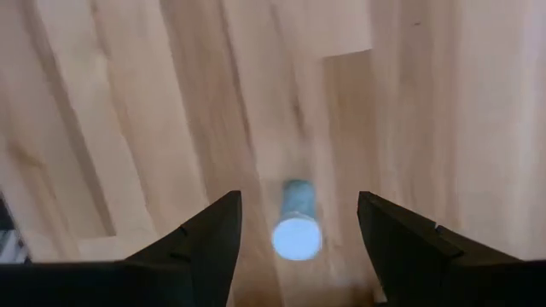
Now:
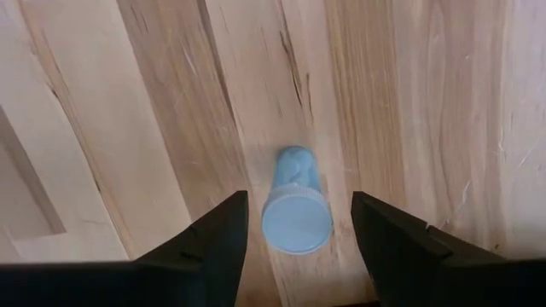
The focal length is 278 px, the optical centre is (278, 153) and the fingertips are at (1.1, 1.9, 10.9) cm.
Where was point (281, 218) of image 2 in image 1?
[287, 235]
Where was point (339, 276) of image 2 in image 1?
[331, 284]
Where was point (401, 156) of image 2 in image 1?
[380, 192]
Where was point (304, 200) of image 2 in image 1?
[304, 222]
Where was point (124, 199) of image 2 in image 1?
[165, 212]
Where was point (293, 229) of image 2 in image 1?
[295, 243]
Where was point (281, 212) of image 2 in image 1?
[286, 230]
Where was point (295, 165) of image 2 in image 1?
[299, 195]
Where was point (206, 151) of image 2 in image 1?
[231, 181]
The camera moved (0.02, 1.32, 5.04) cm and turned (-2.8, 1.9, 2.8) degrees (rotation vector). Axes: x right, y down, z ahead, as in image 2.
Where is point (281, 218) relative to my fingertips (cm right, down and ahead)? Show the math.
Match in image 1: (287, 235)
Lens distortion: small
Without the rotation = (287, 235) rotated by (2.8, -1.9, -2.8) degrees = (281, 220)
Shift in y = 220 - 218 = 2 px, too small to triangulate
Estimated depth ≈ 10.2 cm
Right of the camera = (x - centre x) × depth / focal length = (281 - 278) × 10.2 / 278 = 0.1 cm
Down from the camera = (y - centre y) × depth / focal length = (218 - 153) × 10.2 / 278 = 2.4 cm
Offset = (right, down, depth) - fingertips = (0.1, 2.4, 10.2) - (1.1, 1.9, 10.9) = (-1.0, 0.5, -0.7) cm
Is that point where the fingertips would close? yes
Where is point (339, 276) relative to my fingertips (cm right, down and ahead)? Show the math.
Match in image 1: (331, 284)
Lens distortion: small
Without the rotation = (331, 284) rotated by (2.8, -1.9, -2.8) degrees = (326, 265)
Shift in x = 326 - 339 = -13 px
Pixels from centre = 326 - 278 = 48 px
Depth = (focal length × move right - pixels from centre × move ahead) / shift = (278 × 0.02 - 48 × 5.04) / (-13) = (5.56 - 241.92) / (-13) = -236.36 / (-13) = 18.2 cm
Right of the camera = (x - centre x) × depth / focal length = (339 - 278) × 18.2 / 278 = 4.0 cm
Down from the camera = (y - centre y) × depth / focal length = (276 - 153) × 18.2 / 278 = 8.1 cm
Offset = (right, down, depth) - fingertips = (4.0, 8.1, 18.2) - (1.1, 1.9, 10.9) = (2.9, 6.2, 7.3) cm
Is that point where the fingertips would close? no
